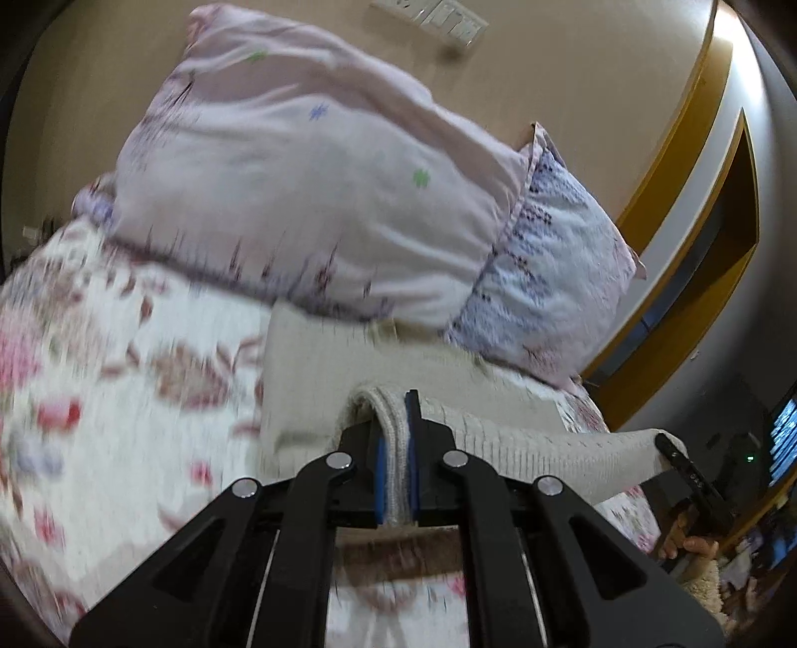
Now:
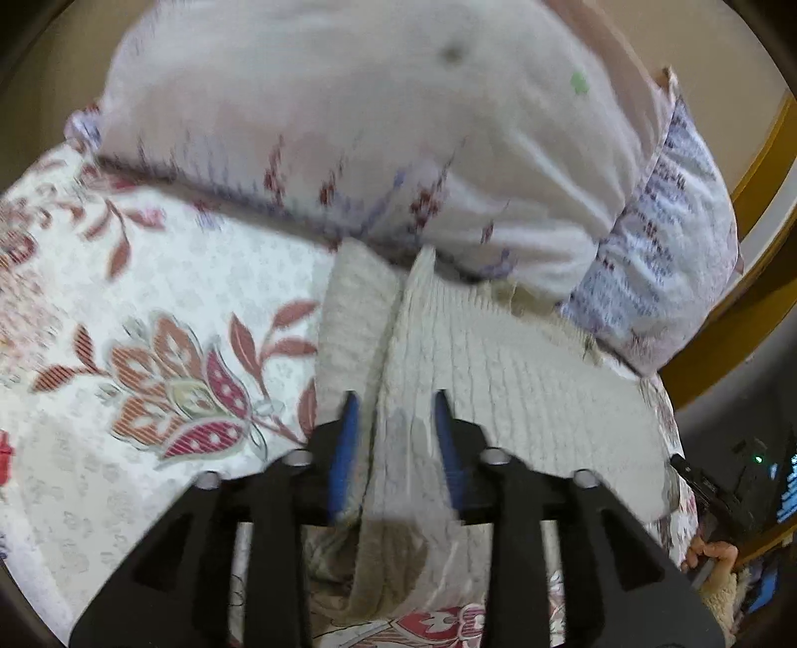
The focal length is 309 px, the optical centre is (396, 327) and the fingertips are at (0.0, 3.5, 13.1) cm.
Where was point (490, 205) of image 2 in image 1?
[364, 271]
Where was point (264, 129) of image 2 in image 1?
[228, 235]
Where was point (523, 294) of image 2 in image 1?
[403, 327]
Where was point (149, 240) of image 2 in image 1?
[162, 299]
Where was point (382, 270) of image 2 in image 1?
[303, 318]
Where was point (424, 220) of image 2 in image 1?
[324, 285]
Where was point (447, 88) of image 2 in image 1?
[328, 205]
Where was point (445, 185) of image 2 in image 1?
[333, 263]
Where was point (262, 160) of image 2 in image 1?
[228, 254]
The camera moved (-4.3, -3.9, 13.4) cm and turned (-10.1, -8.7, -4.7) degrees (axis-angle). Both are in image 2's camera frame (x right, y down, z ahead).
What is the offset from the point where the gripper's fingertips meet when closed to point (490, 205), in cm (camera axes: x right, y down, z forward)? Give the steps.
Match in image 1: (364, 271)
Lens distortion: too large to triangulate
Depth: about 20.5 cm
Right of the camera: about 6.8 cm
Down from the camera: about -8.9 cm
From the fingertips = (right, down, depth) - fingertips = (6.8, -8.9, 20.5) - (0.0, 3.5, 13.1) = (6.8, -12.4, 7.4) cm
Is that point where the fingertips would close? no
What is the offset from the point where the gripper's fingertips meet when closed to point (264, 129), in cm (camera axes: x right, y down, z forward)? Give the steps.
Match in image 1: (228, 235)
Lens distortion: too large to triangulate
Depth: about 14.4 cm
Right of the camera: about -7.9 cm
Down from the camera: about -11.8 cm
From the fingertips = (right, down, depth) - fingertips = (-7.9, -11.8, 14.4) - (0.0, 3.5, 13.1) = (-7.9, -15.3, 1.3) cm
Is that point where the fingertips would close? no
